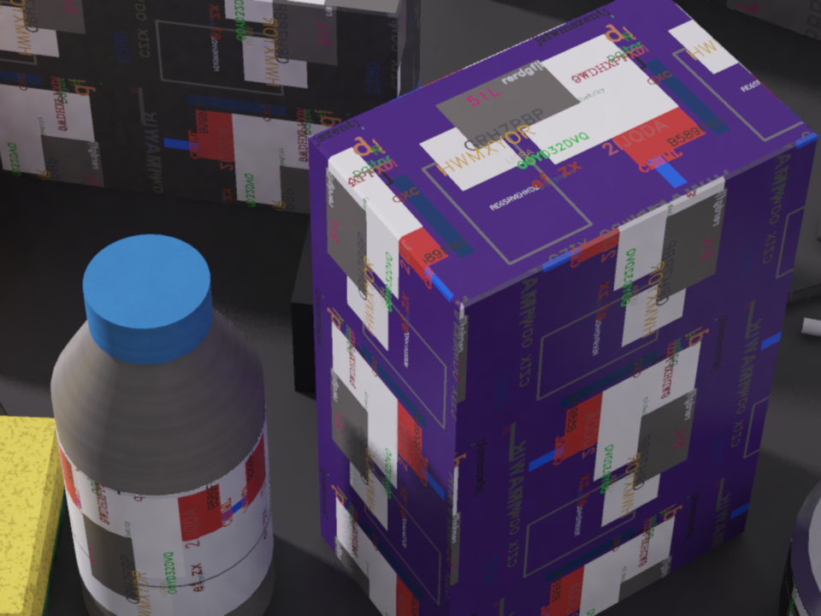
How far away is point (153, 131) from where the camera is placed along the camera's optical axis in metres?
0.744

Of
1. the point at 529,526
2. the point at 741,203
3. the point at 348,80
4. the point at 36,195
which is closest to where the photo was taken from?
the point at 741,203

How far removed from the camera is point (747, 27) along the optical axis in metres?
0.819

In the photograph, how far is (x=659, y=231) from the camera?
1.814ft

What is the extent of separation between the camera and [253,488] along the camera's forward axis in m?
0.618

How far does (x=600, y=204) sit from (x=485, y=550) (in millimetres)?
103

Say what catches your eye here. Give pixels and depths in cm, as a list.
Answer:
- box [551, 316]: 55.1 cm

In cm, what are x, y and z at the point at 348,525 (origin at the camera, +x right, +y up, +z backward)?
(-1.7, -5.8, -65.4)

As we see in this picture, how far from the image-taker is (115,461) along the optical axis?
1.934 feet

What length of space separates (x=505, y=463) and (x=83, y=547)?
121 millimetres

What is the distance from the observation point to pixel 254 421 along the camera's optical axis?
23.69 inches

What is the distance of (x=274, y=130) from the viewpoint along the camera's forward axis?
0.735 meters

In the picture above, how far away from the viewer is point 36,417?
0.676 metres

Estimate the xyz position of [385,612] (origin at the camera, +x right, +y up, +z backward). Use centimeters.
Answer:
(-0.7, -8.2, -65.8)

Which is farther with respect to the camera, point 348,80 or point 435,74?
point 435,74

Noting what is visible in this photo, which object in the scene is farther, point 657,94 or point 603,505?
point 603,505

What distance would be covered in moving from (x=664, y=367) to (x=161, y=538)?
0.132 m

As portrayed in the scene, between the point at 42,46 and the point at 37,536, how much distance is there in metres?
0.158
